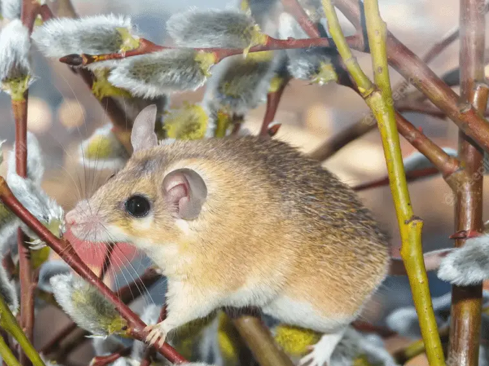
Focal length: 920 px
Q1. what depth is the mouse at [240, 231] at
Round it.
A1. 28 cm

